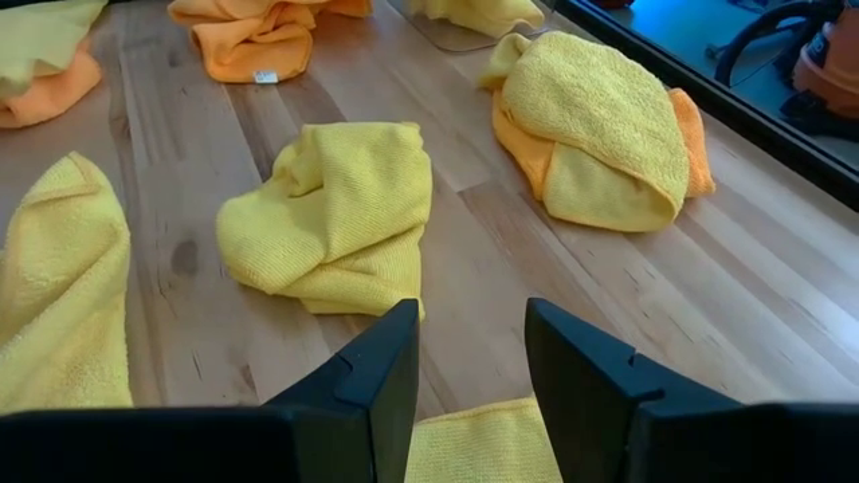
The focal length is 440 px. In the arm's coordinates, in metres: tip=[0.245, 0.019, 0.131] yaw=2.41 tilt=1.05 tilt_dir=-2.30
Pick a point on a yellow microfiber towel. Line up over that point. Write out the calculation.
Yellow microfiber towel: pixel (63, 267)
Spot straight below the gripper: (461, 451)
Error right in the picture ~ -0.211 m
Error up in the picture ~ 0.079 m
Picture right, in the arm's axes = (cos(yaw), sin(yaw)) = (cos(2.41), sin(2.41)) = (-0.744, 0.668)
Picture up, in the arm's axes = (-sin(yaw), cos(yaw)) = (-0.668, -0.744)
Move = error right * picture right + error up * picture up = -0.211 * (-0.744, 0.668) + 0.079 * (-0.668, -0.744) = (0.104, -0.200) m
Goal = tip + move = (0.245, 0.019) + (0.104, -0.200) = (0.349, -0.181) m
Length of the move = sqrt(0.104**2 + (-0.200)**2) = 0.225 m
Lined up before the move (within 0.02 m)? 0.225 >= 0.02, so no
